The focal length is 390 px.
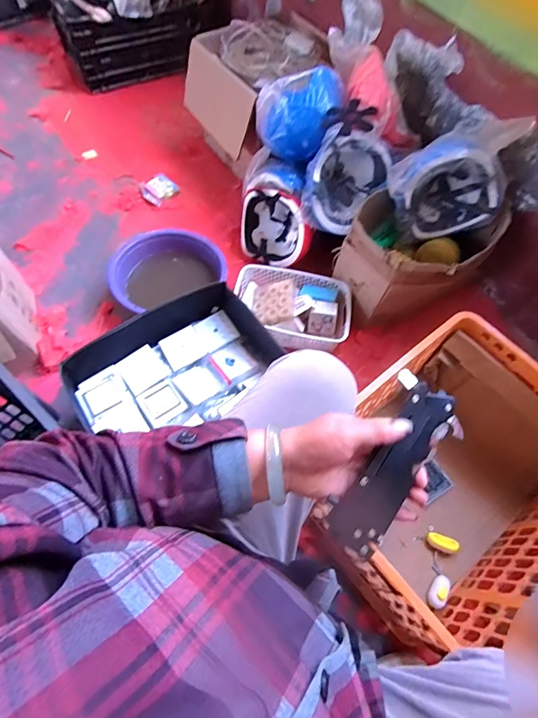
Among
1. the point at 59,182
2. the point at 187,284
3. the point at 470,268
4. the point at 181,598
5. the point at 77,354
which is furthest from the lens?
the point at 59,182

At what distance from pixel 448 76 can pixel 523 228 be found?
415 mm

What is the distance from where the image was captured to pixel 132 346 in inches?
34.44

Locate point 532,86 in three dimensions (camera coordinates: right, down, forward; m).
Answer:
(0.548, -0.567, 0.805)

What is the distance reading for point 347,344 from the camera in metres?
1.024

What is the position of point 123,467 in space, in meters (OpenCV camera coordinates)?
(-0.124, 0.093, 0.331)

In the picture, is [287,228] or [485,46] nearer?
[485,46]

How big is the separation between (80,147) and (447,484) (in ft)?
5.163

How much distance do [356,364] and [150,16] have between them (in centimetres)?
147.8

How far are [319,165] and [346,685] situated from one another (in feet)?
3.176

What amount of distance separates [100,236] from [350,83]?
797mm

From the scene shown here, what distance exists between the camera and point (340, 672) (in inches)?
10.66

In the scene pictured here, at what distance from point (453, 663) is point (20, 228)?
142.8 centimetres

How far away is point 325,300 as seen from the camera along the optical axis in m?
1.009

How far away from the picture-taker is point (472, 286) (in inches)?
44.15

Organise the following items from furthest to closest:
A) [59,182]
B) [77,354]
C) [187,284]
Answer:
[59,182] → [187,284] → [77,354]

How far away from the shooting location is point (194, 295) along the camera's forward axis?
0.898m

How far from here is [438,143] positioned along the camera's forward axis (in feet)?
2.715

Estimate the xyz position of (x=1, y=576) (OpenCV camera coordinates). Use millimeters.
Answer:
(-122, 99, 177)

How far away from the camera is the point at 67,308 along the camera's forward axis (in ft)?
3.471

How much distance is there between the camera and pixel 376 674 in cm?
39.4

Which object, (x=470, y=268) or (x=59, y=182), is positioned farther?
(x=59, y=182)
